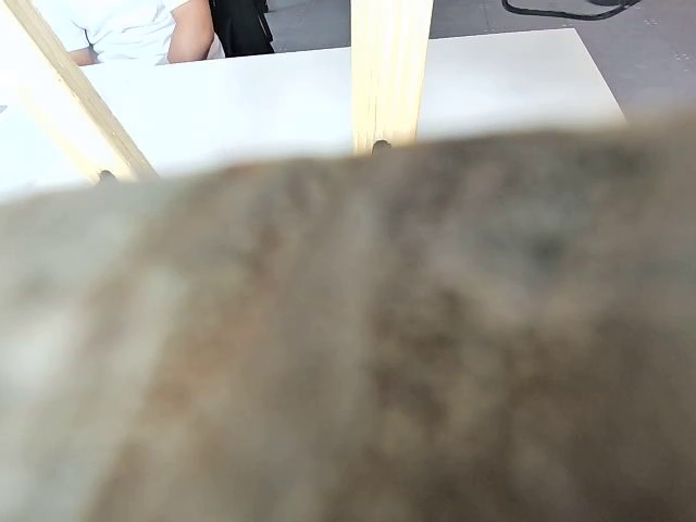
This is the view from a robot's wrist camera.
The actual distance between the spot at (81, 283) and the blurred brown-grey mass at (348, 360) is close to 2 inches.
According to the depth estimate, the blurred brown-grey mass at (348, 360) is 2 inches from the camera.
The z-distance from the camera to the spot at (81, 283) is 3 inches.
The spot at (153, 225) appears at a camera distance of 3 inches.
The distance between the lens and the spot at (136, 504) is 2 inches.
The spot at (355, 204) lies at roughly 3 inches from the camera.
